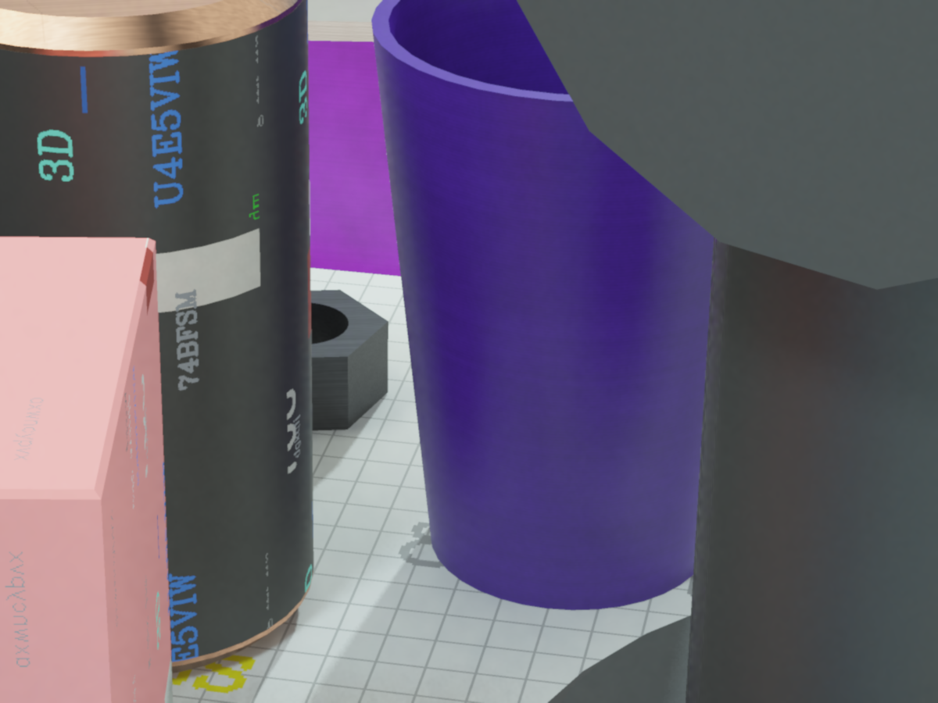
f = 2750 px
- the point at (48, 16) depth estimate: 42.9 centimeters
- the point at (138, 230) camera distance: 44.1 centimeters
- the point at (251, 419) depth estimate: 46.7 centimeters
